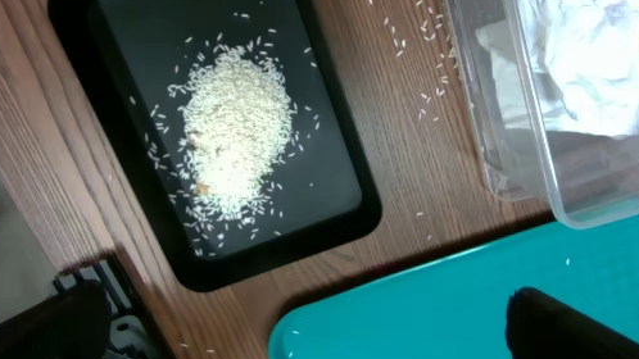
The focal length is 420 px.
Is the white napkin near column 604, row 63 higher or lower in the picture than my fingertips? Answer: higher
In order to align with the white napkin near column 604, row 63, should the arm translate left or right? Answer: right
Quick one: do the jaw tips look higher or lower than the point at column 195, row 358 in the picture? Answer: higher
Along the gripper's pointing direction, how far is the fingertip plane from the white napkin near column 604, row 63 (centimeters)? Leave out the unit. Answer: 25.7
